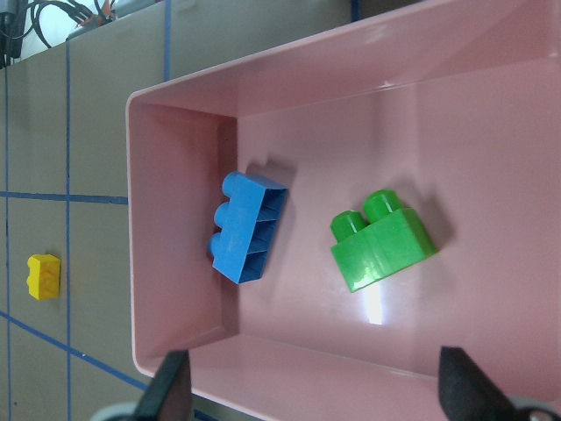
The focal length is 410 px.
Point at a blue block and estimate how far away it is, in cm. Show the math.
Location: (248, 218)
Endpoints: (229, 278), (258, 176)
Size in the image = sqrt((258 - 229)^2 + (278 - 176)^2) = 106 px
Physical size: about 10.1 cm
Depth = focal length * physical size / size in the image = 410 * 10.1 / 106 = 39.1 cm
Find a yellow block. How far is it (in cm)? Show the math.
Location: (44, 280)
Endpoints: (43, 254), (43, 298)
Size in the image = 298 - 254 = 44 px
Physical size: about 7.0 cm
Depth = focal length * physical size / size in the image = 410 * 7.0 / 44 = 65.2 cm
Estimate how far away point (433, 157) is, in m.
0.302
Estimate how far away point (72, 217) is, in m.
0.626
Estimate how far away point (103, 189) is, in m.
0.572
